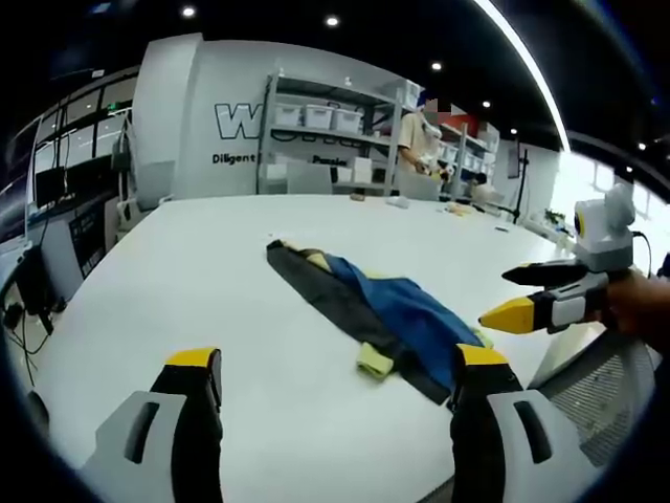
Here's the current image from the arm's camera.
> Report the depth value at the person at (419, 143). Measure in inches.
63.1 in
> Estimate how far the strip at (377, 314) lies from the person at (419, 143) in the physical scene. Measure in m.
1.748 m
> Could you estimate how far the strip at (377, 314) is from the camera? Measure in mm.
296 mm
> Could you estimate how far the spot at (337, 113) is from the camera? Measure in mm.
2006 mm
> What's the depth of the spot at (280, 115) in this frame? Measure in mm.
1826 mm
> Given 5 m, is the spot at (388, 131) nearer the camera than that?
yep
